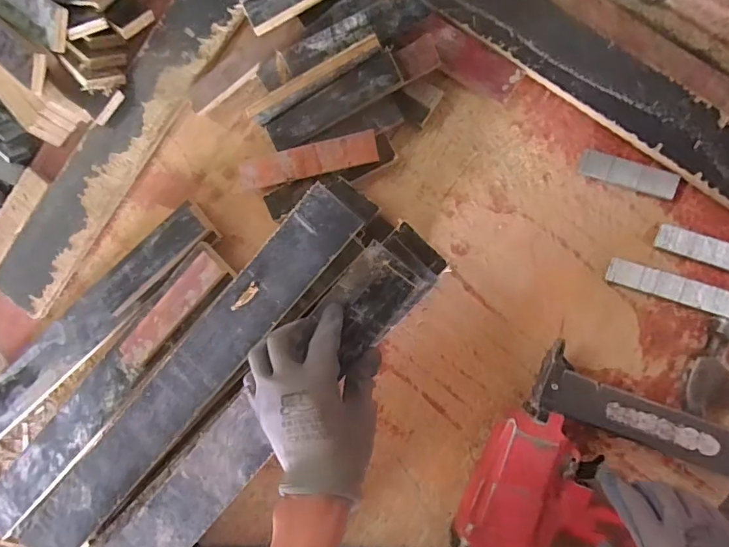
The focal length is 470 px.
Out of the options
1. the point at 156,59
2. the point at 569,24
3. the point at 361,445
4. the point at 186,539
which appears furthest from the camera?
the point at 156,59

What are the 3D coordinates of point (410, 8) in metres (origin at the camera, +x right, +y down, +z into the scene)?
(0.050, -0.289, 0.517)

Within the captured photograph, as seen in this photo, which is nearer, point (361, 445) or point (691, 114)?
point (361, 445)

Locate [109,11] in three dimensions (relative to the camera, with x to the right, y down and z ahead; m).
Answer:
(-0.320, -0.329, 0.589)

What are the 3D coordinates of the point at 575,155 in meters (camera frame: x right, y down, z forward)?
(0.237, -0.132, 0.535)

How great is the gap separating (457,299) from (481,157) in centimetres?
16.7

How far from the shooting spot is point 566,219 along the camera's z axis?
536 millimetres

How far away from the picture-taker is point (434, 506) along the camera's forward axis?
55.4 centimetres

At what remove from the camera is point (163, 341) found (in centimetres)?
57.0

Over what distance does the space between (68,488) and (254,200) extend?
15.21 inches

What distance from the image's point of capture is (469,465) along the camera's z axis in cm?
54.6

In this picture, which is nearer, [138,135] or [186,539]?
[186,539]

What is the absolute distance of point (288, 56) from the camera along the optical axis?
20.95 inches

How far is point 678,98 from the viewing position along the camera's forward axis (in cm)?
50.2

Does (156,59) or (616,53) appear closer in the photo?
(616,53)

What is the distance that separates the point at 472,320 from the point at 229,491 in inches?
12.47

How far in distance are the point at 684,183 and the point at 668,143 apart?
4.7 centimetres

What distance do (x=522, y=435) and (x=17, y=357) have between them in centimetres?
65.5

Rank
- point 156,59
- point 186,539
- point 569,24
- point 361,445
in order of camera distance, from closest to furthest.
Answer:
1. point 361,445
2. point 186,539
3. point 569,24
4. point 156,59

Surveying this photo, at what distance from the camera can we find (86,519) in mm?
522

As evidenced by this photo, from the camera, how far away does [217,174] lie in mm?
593

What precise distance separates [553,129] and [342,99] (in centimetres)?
24.2

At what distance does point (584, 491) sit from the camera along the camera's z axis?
1.591 ft
